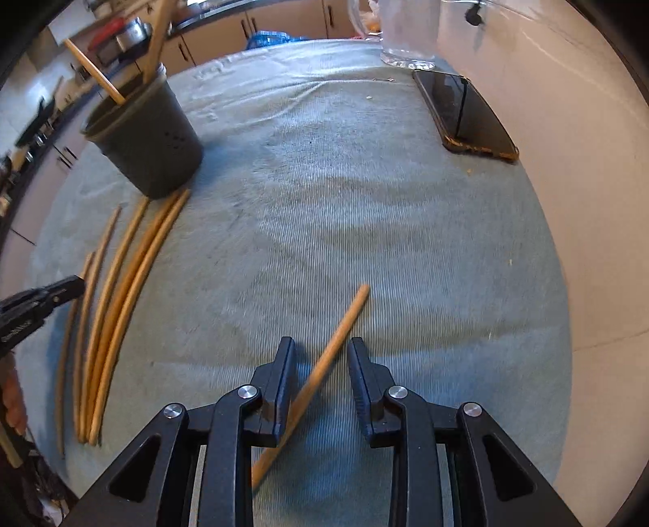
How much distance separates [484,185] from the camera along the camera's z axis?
15.5 centimetres

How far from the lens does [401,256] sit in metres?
0.14

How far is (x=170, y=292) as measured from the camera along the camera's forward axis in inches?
5.96

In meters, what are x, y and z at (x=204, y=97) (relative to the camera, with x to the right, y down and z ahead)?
(-0.157, -0.249, 0.243)

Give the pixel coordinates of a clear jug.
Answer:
(405, 36)

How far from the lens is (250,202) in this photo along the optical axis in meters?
0.17

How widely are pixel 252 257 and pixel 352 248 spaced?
62 mm

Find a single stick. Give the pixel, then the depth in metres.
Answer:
(344, 325), 0.131 metres

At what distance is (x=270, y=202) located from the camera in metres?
0.17

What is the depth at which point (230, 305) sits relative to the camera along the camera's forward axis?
0.471 feet

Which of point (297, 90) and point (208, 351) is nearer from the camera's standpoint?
point (208, 351)

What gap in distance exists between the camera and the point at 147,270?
0.16 meters

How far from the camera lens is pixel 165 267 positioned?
0.520ft

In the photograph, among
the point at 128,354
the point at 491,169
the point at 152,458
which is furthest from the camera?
the point at 491,169

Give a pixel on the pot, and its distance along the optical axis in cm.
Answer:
[149,134], 12.7 cm

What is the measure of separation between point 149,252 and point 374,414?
0.606 feet

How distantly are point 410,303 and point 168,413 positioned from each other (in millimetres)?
126

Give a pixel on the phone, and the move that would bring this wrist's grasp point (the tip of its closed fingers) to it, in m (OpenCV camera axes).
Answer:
[466, 113], offset (0.145, -0.203, 0.046)

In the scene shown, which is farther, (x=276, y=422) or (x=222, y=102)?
(x=222, y=102)

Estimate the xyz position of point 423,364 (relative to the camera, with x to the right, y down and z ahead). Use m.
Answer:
(0.056, 0.045, 0.121)

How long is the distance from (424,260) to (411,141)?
110 mm

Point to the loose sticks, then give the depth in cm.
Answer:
[121, 292], 15.1 cm
